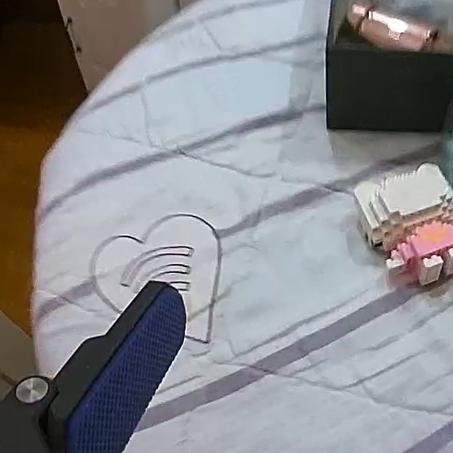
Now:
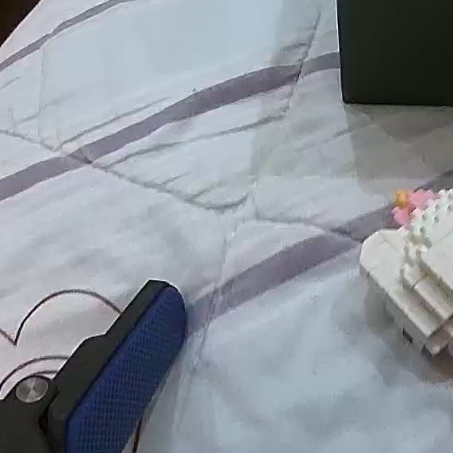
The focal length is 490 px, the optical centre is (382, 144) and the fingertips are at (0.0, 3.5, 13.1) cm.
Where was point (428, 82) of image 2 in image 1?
[372, 118]
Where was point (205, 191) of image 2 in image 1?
[253, 168]
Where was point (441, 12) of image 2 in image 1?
[377, 81]
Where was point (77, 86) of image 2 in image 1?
[170, 114]
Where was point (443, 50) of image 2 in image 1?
[379, 101]
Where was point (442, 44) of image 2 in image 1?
[378, 97]
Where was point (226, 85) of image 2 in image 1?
[263, 117]
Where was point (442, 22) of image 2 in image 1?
[377, 86]
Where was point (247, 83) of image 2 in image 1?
[274, 117]
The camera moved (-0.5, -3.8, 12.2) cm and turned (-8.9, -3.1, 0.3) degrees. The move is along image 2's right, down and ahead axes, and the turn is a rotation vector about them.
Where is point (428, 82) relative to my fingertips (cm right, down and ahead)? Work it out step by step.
Same point in image 1: (372, 118)
Lens distortion: small
Without the rotation = (372, 118) rotated by (8.9, 3.1, -0.3) degrees = (398, 40)
Parallax in y = 40 - 82 = -42 px
Pixels from centre = 40 - 144 = -104 px
Depth = (focal length * move down - pixels from centre * move ahead) / parallax = (490 * (-3.8) - (-104) * 12.2) / (-42) = (-1862 - (-1268.8)) / (-42) = -593.2 / (-42) = 14.1 cm
Right of the camera = (x - centre x) * depth / focal length = (428 - 382) * 14.1 / 490 = 1.3 cm
Down from the camera = (y - centre y) * depth / focal length = (82 - 144) * 14.1 / 490 = -1.8 cm
From the fingertips = (right, down, depth) - fingertips = (1.3, -1.8, 14.1) - (0.0, 3.5, 13.1) = (1.3, -5.3, 1.0) cm
Between the fingers? no
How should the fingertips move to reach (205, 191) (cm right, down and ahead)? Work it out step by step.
Same point in image 1: (253, 168)
Lens distortion: small
Without the rotation = (253, 168) rotated by (8.9, 3.1, -0.3) degrees = (280, 92)
Parallax in y = 92 - 191 = -99 px
Pixels from centre = 92 - 144 = -52 px
Depth = (focal length * move down - pixels from centre * move ahead) / parallax = (490 * (-3.8) - (-52) * 12.2) / (-99) = (-1862 - (-634.4)) / (-99) = -1227.6 / (-99) = 12.4 cm
Right of the camera: about -4.7 cm
Down from the camera: about 1.3 cm
From the fingertips = (right, down, depth) - fingertips = (-4.7, 1.3, 12.4) - (0.0, 3.5, 13.1) = (-4.7, -2.2, -0.7) cm
Between the fingers? no
